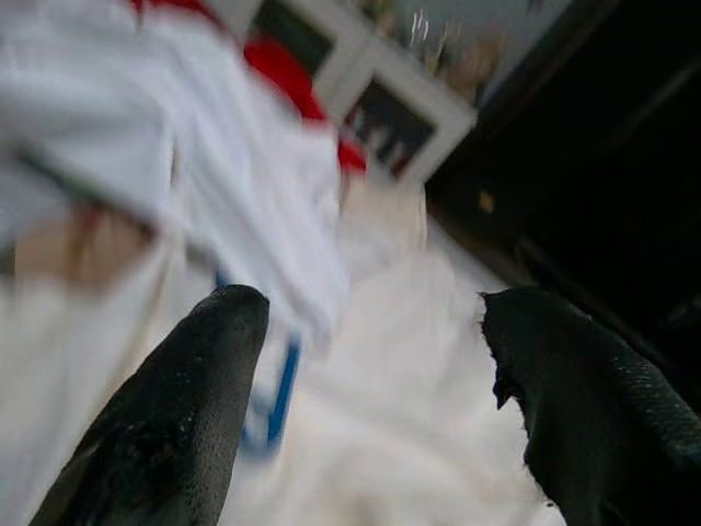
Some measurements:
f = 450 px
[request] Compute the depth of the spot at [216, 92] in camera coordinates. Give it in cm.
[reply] 28.0 centimetres
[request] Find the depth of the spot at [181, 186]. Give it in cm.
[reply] 25.6 centimetres
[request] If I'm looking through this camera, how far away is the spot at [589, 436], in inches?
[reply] 2.7 inches
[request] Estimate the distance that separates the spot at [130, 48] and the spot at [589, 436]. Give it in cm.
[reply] 30.8 centimetres
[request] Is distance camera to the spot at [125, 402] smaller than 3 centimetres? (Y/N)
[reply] N
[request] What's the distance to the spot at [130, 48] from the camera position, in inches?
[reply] 10.6 inches
